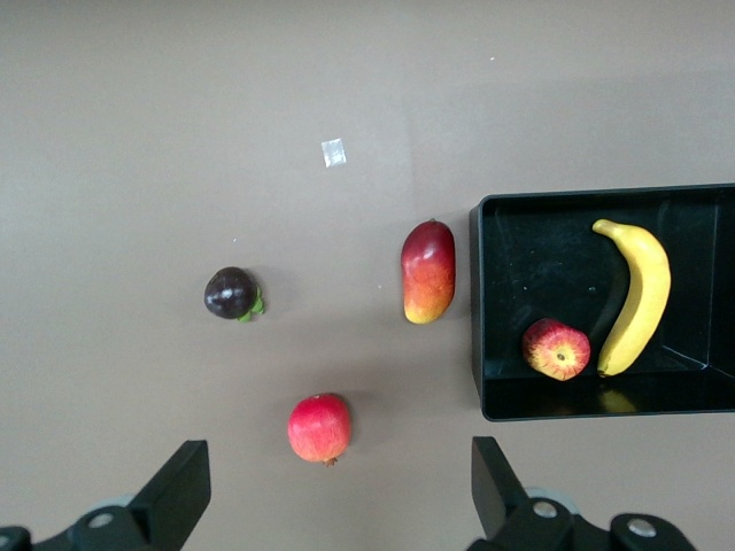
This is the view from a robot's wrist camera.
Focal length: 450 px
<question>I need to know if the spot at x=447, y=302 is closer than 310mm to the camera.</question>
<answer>Nope</answer>
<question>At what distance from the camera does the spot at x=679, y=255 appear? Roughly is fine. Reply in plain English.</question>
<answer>The z-distance from the camera to the spot at x=679, y=255 is 548mm.</answer>
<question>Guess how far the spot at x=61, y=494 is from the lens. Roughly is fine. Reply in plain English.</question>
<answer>Seen from the camera, the spot at x=61, y=494 lies at a depth of 613mm.</answer>
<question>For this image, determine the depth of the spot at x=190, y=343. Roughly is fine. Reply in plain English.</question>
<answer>From where the picture was taken, the spot at x=190, y=343 is about 576mm away.</answer>
